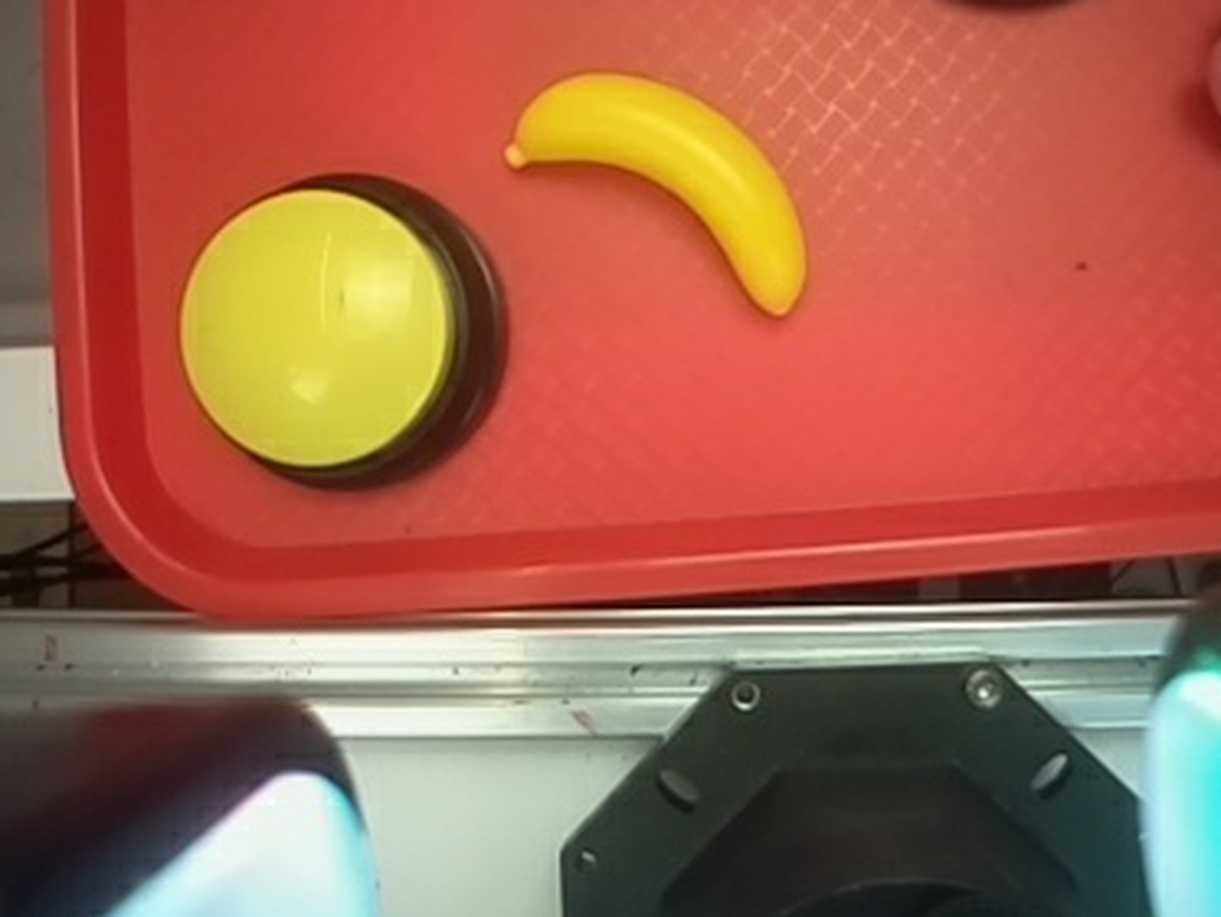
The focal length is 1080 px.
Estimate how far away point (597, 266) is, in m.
0.30
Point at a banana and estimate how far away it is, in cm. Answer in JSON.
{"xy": [669, 178], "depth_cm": 28.7}
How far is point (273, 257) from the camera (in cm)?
27.0
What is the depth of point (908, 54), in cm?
30.3
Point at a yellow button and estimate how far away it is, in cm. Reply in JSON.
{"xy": [325, 325], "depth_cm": 27.0}
